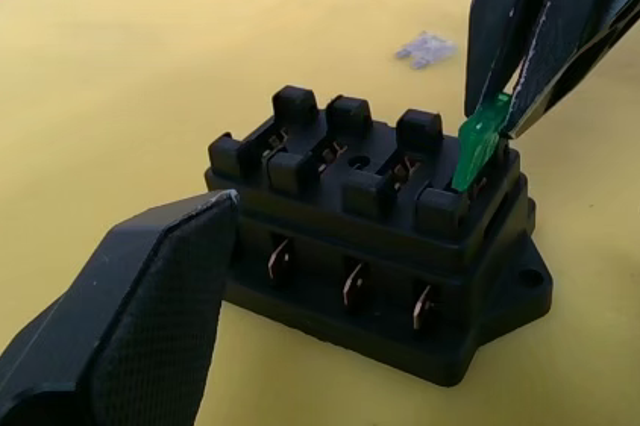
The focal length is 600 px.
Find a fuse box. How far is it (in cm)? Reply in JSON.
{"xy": [373, 234], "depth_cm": 11.9}
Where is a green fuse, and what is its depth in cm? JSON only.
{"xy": [476, 144], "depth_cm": 11.3}
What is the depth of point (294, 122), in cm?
14.4
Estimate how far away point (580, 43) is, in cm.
10.1
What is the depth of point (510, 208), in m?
0.127
